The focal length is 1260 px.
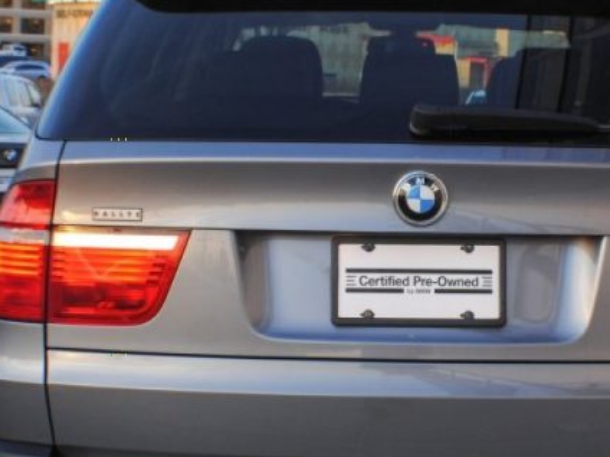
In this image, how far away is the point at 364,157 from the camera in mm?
2587

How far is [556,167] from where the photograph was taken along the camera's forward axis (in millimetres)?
2574

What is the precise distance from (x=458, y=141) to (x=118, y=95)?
76cm

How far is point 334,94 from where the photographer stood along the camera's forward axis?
278cm

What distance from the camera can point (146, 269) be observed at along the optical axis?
2626 mm

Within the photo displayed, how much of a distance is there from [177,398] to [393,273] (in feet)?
1.67

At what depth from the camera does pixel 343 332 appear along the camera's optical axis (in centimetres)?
258

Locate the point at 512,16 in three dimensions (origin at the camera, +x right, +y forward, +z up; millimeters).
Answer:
(489, 2958, 500)

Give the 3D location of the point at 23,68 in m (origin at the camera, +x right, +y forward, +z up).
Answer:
(-10.77, 49.65, 6.15)

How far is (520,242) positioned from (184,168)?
2.32 ft

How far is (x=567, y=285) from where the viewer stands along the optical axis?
2581 millimetres

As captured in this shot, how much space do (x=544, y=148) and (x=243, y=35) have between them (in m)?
0.77

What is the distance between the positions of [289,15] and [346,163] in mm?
528

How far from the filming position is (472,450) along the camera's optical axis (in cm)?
255

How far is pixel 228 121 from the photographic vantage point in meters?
2.71

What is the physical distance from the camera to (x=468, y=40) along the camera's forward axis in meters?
3.00

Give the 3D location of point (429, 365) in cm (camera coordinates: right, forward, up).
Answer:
(25, 256, -28)

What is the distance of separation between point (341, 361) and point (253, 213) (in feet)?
1.15
